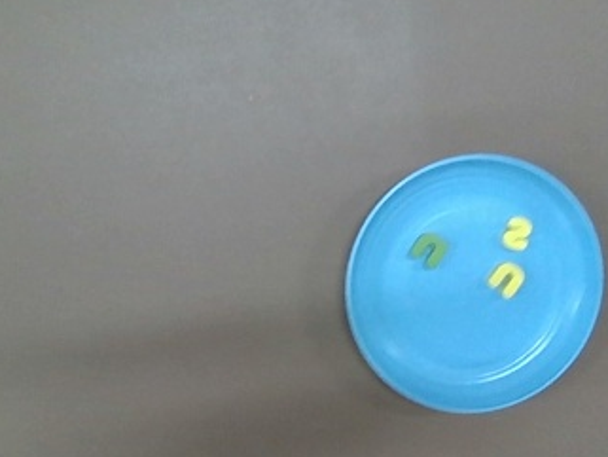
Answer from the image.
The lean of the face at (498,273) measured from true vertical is 86 degrees.
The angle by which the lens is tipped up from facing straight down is 5 degrees.
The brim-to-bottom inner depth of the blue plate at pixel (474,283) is 1.8 cm.
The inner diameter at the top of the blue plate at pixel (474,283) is 18.7 cm.
